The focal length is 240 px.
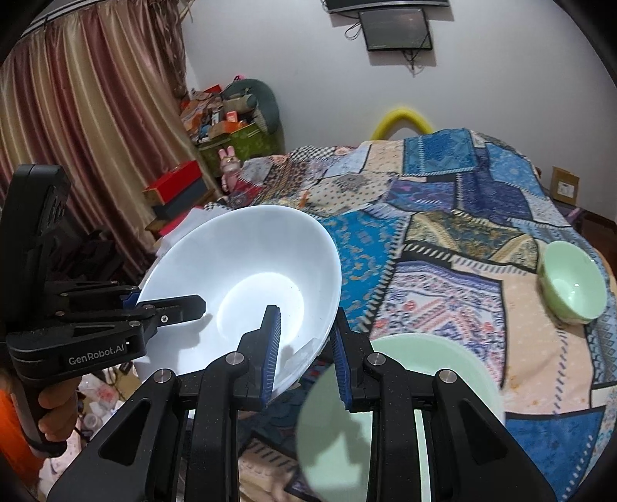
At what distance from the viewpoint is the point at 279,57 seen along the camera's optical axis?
3.988 feet

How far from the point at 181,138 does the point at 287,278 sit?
5.702ft

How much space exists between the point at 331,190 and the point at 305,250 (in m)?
0.52

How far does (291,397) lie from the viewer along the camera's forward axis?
0.23m

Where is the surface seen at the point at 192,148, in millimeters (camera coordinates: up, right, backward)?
(786, -791, -1473)

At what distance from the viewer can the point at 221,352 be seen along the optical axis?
0.14 m

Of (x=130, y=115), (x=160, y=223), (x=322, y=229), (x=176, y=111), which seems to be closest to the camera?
(x=322, y=229)

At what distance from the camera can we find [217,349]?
0.14 metres

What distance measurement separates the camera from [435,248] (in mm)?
306

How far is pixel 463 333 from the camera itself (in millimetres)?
205

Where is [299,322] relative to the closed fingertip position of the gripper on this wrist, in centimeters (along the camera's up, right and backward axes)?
(-0.4, -0.2, -1.3)

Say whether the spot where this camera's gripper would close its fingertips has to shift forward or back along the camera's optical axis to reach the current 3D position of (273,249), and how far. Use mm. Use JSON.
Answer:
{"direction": "forward", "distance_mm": 39}

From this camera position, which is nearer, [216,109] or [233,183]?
[233,183]

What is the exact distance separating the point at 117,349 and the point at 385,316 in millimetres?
253

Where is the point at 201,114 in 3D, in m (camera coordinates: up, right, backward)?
(1.066, -0.744, -1.443)

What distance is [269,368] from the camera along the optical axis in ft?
0.27

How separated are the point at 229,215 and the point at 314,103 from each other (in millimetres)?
1598

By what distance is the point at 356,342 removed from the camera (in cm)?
8.8

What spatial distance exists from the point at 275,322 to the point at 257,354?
24mm

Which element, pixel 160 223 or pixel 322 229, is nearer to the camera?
pixel 322 229

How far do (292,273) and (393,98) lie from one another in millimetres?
1504

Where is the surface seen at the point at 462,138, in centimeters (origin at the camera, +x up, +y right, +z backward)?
(37.3, 50.7, -55.6)

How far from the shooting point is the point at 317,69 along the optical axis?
1.20 metres

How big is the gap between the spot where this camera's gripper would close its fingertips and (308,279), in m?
0.03

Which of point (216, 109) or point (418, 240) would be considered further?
point (216, 109)

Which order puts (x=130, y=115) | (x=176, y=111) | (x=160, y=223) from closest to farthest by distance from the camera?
(x=160, y=223)
(x=130, y=115)
(x=176, y=111)

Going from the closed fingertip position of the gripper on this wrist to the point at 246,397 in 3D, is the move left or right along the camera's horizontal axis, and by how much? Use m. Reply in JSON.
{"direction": "left", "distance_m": 0.018}
